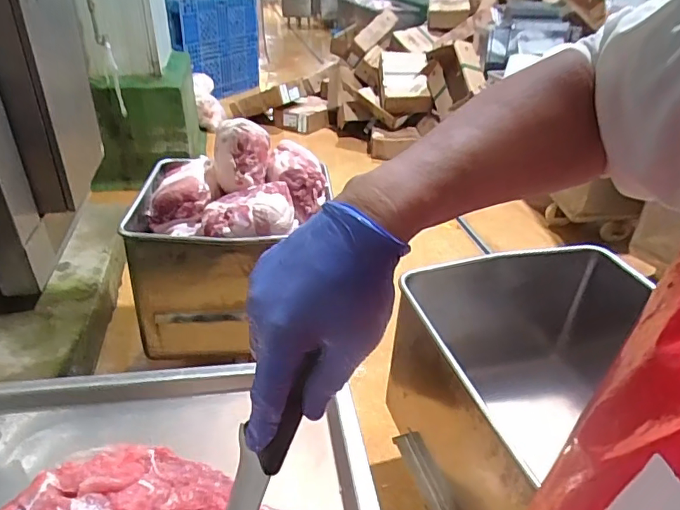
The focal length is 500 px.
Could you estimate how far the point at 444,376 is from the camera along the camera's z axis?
1380 millimetres

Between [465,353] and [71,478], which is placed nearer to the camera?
[71,478]

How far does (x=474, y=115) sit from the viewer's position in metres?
0.358

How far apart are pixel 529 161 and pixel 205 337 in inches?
56.39

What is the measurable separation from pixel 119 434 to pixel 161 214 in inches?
42.76

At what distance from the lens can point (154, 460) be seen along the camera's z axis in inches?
19.28

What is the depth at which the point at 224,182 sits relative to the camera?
5.759 feet

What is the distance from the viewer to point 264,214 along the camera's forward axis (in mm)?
1458

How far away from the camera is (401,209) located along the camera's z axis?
0.966 feet

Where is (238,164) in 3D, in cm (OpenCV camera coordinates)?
(-34.7, -30.8, 170.9)

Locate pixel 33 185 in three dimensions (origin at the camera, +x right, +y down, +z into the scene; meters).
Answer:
(-1.114, -0.253, 1.825)

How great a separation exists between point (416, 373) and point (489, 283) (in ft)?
1.090

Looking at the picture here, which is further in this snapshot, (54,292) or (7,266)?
(54,292)

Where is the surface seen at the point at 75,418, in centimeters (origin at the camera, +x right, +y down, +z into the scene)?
(-38.8, 24.0, 73.6)

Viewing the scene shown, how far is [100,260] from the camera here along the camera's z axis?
2.209m

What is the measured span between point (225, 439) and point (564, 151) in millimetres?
612

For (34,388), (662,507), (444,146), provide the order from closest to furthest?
(662,507), (444,146), (34,388)

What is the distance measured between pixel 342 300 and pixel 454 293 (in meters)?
1.154

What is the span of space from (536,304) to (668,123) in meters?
1.298

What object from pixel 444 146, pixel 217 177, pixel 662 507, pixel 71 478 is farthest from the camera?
pixel 217 177

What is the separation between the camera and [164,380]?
0.795 meters

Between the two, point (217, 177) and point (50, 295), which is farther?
point (50, 295)

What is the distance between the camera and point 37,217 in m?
1.837
